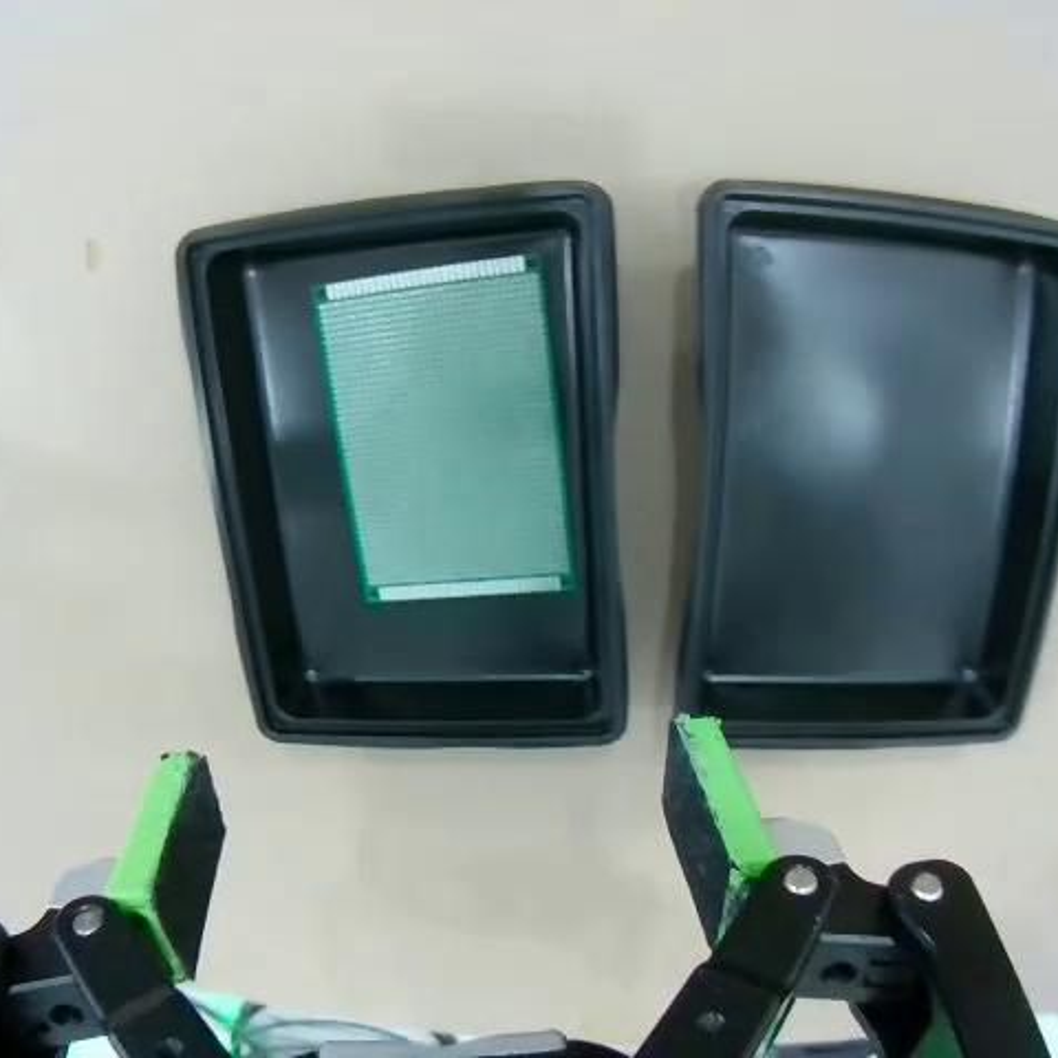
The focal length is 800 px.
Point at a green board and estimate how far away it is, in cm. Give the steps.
Pixel: (441, 380)
Endpoints: (426, 269), (469, 597)
Apparent size = sqrt((469 - 426)^2 + (597 - 269)^2) = 331 px
Real size ≈ 11.8 cm
Distance = focal length * real size / apparent size = 800 * 11.8 / 331 = 28.5 cm
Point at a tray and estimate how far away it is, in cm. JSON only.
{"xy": [891, 342], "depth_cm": 24.1}
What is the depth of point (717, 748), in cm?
12.6
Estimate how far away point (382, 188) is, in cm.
25.1
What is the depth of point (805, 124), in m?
0.223
